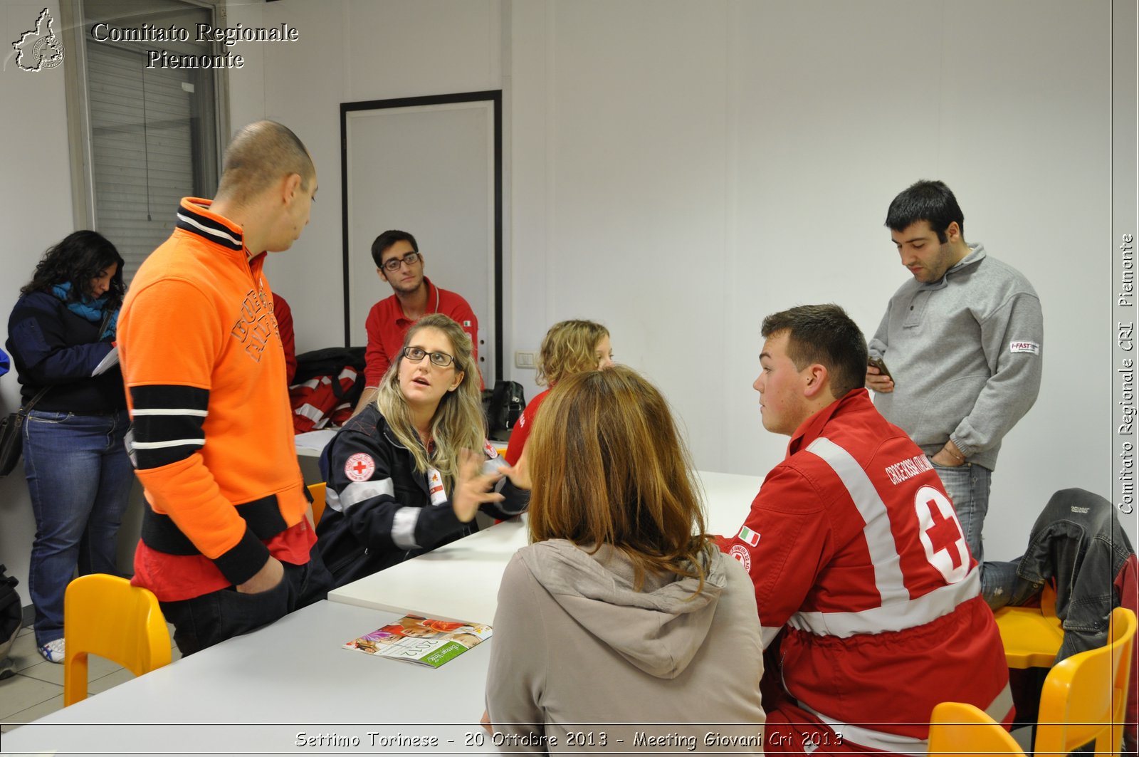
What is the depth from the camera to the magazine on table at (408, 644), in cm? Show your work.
Edges: (344, 646), (491, 629)
Real span across the line of sight ~ 28.9 cm
Span in the image = sqrt((491 - 344)**2 + (646 - 629)**2) = 148 px
Focal length ~ 840 px
Distance = focal length * real span / span in the image = 840 * 28.9 / 148 = 164.0 cm
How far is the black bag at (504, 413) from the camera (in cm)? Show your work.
Edges: (504, 380), (504, 440)
Real span across the line of sight ~ 31.4 cm
Span in the image = 440 - 380 = 60 px
Distance = focal length * real span / span in the image = 840 * 31.4 / 60 = 439.6 cm
